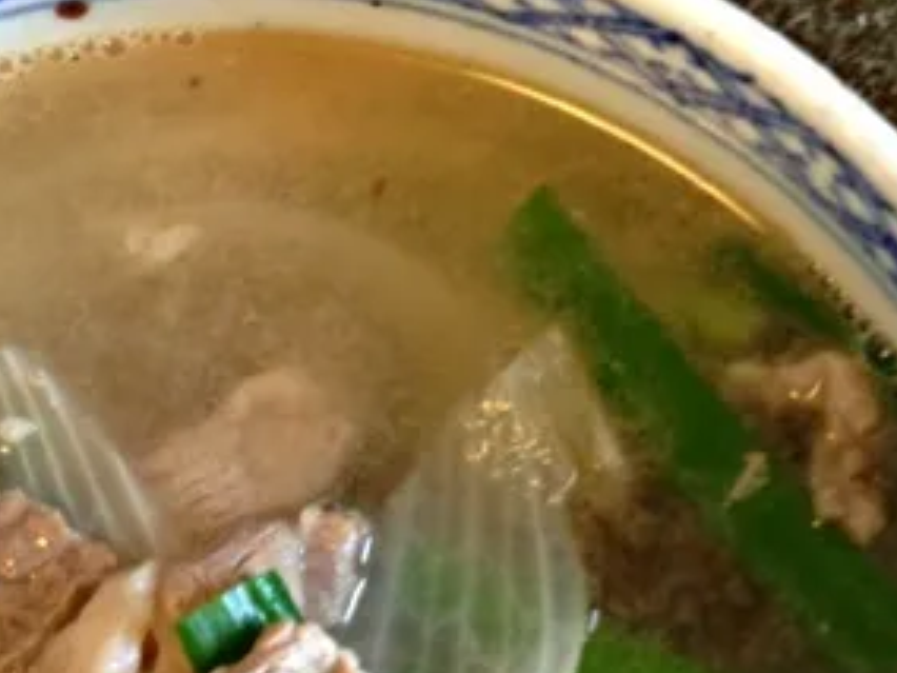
What depth does the camera see the chopped scallion at 712,447 at? Roughly is fine.
14 in.
Before the grasp: does the chopped scallion at 712,447 fit within a 0.79 in grip aperture? (yes/no)
Yes.
Could you tell me how long the chopped scallion at 712,447 is in the real world? Roughly is fine.
2 in.
